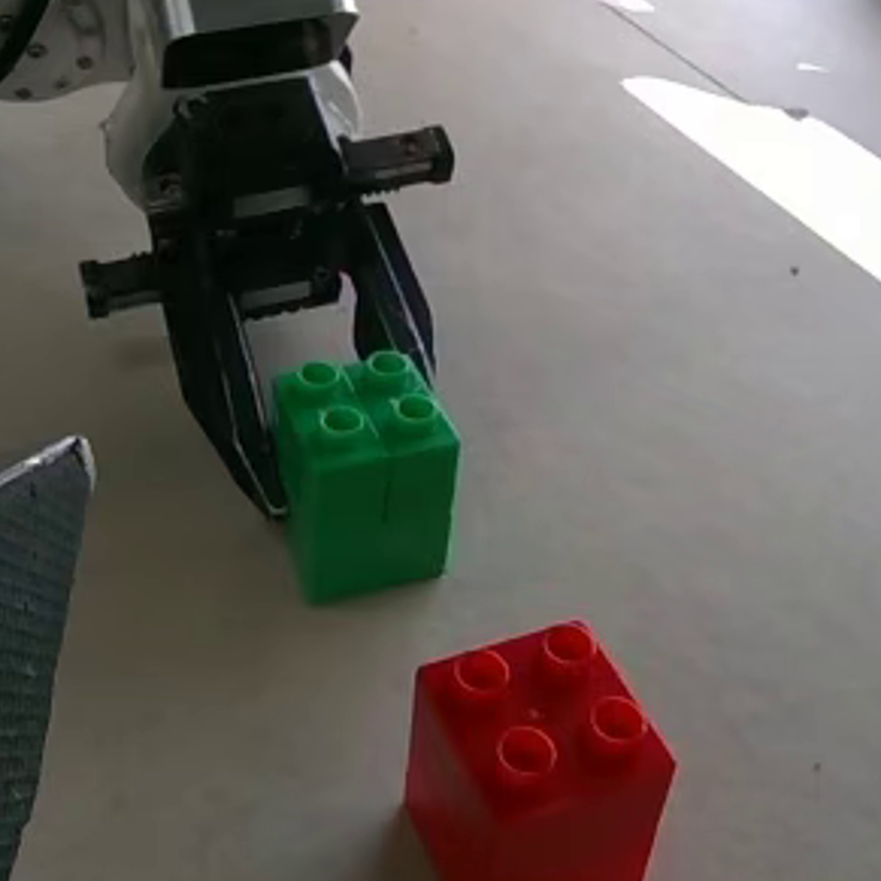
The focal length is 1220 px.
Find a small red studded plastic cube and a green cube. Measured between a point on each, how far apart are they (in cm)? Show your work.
Small red studded plastic cube: at (540, 767), depth ≈ 17.5 cm
Green cube: at (367, 440), depth ≈ 23.2 cm
Difference in the image plane ≈ 5.0 cm
Depth difference = 23.2 − 17.5 = 5.7 cm
Straight-line distance = √(difference in the image plane² + depth difference²) = √(5.0² + 5.7²) = 7.6 cm
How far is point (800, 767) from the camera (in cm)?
22.2
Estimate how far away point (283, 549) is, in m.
0.258
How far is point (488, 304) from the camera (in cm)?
34.6
